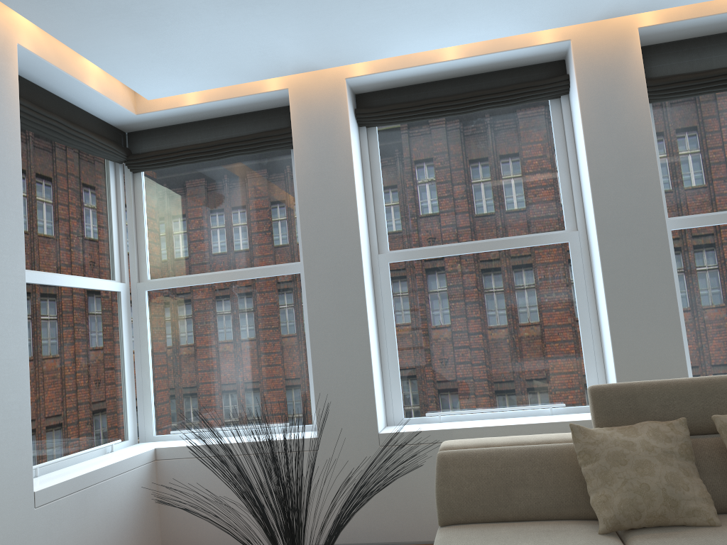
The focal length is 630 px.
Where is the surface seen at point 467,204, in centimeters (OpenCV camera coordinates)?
(72, -47, 433)

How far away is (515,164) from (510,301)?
3.08ft

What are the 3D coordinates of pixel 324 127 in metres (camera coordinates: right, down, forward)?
(-0.26, -0.97, 4.19)

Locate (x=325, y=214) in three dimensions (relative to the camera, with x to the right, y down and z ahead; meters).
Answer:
(-0.25, -0.38, 4.14)

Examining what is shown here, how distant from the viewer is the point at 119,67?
12.2 ft

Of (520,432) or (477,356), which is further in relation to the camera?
(477,356)

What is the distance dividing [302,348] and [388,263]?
2.80 ft

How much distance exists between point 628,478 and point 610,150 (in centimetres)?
203

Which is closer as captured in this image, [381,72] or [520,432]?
[520,432]

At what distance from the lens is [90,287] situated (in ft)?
14.0

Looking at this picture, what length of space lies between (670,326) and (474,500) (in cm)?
166

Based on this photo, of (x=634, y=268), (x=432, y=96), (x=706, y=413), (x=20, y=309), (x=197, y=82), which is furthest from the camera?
(x=432, y=96)

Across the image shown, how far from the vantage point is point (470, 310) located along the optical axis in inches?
167

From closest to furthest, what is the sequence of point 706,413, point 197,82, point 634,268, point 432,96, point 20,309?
point 706,413 → point 20,309 → point 634,268 → point 197,82 → point 432,96

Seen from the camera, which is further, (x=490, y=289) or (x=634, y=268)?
(x=490, y=289)

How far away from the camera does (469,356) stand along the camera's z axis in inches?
166

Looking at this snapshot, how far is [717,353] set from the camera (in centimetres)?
392

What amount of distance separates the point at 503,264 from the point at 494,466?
63.5 inches

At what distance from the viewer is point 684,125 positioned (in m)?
4.10

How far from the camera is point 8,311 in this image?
307 centimetres

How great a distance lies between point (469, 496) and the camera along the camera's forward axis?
115 inches

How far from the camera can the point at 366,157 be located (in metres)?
4.46

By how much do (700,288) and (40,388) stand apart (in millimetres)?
4065
